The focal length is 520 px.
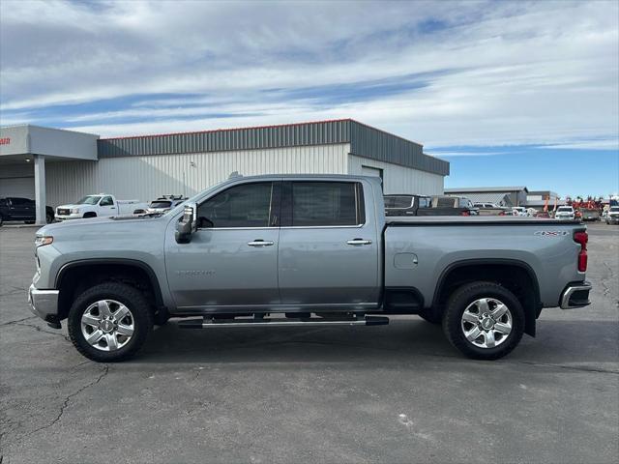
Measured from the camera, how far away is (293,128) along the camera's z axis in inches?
1210

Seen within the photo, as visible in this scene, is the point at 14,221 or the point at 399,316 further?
the point at 14,221

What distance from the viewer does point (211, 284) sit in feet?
17.6

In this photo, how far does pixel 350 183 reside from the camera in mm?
5711

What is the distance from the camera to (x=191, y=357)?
18.8 feet

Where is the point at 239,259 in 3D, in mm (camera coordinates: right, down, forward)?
(-715, 281, 5328)

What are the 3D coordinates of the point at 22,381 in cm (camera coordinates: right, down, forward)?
(-271, 141, 493)

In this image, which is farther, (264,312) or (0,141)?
(0,141)

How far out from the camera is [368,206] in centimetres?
557

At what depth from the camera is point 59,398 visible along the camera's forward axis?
14.8 feet

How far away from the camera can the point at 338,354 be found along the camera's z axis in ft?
19.2

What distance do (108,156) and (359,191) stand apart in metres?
35.4

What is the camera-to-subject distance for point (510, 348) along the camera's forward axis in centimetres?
557

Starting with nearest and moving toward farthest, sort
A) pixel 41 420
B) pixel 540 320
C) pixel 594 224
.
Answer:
pixel 41 420, pixel 540 320, pixel 594 224

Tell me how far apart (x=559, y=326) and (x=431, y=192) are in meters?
40.7

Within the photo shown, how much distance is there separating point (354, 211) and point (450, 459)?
2.76 m

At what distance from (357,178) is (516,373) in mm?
2584

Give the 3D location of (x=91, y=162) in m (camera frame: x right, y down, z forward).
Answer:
(-15.87, -5.03, 38.03)

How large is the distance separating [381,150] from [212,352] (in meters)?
29.1

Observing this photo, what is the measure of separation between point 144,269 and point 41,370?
1.43 metres

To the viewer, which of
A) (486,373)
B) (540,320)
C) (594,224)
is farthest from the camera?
(594,224)

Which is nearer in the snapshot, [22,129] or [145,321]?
[145,321]

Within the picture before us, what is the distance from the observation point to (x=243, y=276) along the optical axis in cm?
535
